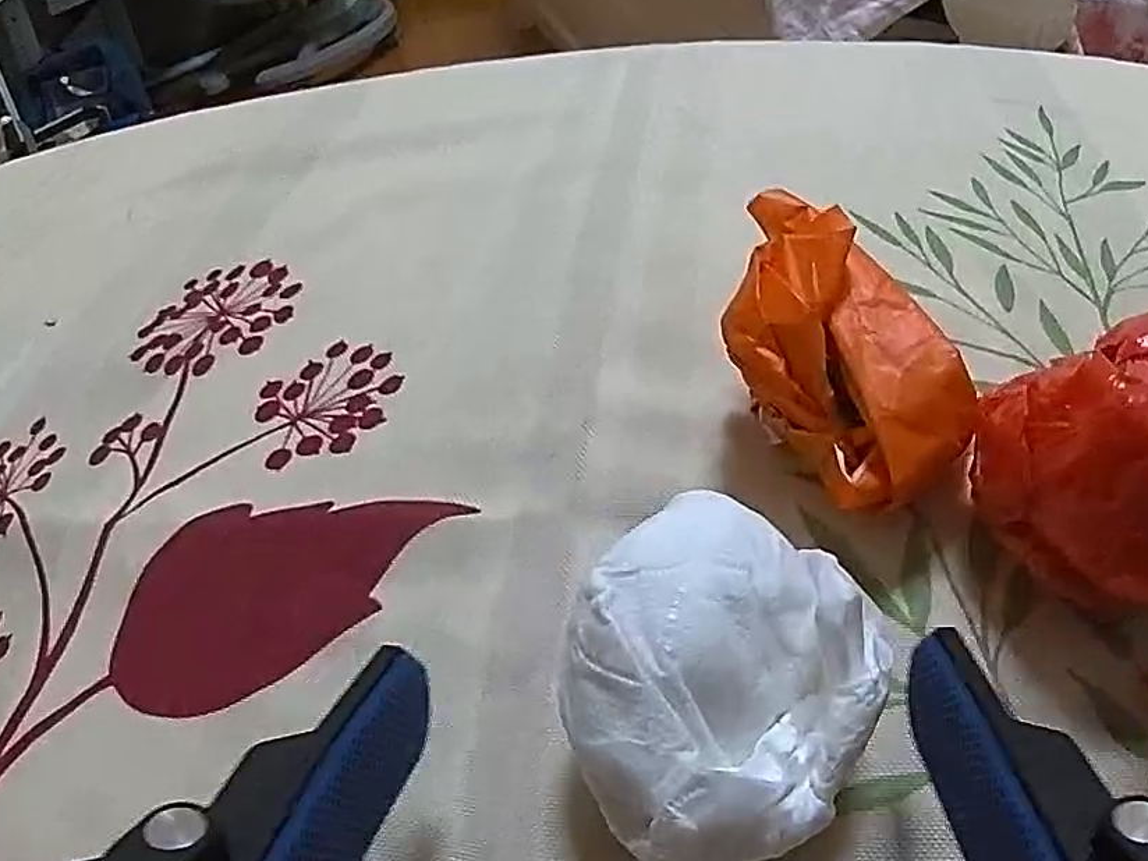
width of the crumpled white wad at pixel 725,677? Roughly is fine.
I'd estimate 0.05 m.
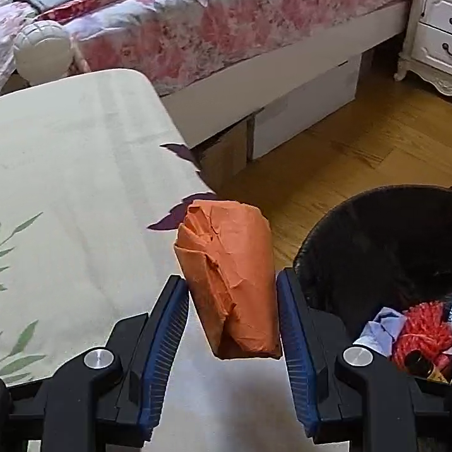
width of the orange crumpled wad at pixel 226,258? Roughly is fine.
I'd estimate 0.03 m.
